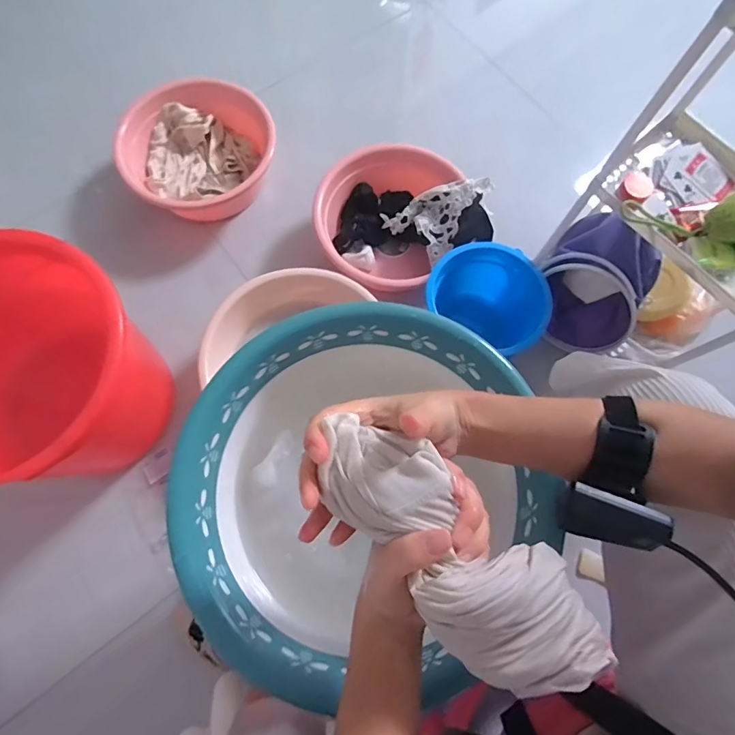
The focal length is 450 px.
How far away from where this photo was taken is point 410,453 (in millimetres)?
290

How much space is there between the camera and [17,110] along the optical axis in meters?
1.320

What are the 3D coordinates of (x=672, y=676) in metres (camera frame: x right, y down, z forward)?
(0.272, 0.276, 0.403)

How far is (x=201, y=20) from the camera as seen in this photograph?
150.4 centimetres

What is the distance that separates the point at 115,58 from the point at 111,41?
42mm

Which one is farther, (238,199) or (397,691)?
(238,199)

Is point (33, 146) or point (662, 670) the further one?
point (33, 146)

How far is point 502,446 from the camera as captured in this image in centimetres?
34.8

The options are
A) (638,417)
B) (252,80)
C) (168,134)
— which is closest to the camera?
(638,417)

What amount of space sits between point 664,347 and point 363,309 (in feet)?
2.000

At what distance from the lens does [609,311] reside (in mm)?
807

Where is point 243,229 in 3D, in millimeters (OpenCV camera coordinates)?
(-263, -292, 955)

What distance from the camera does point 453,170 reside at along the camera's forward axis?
0.871 meters

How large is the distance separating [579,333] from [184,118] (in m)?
0.896

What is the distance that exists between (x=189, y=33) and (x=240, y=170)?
37.85 inches

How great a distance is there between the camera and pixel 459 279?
861 millimetres

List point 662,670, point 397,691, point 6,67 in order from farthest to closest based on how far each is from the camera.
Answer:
point 6,67 → point 662,670 → point 397,691

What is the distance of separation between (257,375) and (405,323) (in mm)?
168

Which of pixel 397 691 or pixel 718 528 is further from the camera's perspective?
pixel 718 528

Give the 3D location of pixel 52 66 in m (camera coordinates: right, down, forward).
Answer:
(-0.934, -0.892, 1.338)

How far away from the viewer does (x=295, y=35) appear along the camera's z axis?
1555 millimetres

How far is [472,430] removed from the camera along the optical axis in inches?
13.78

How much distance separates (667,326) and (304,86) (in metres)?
1.519
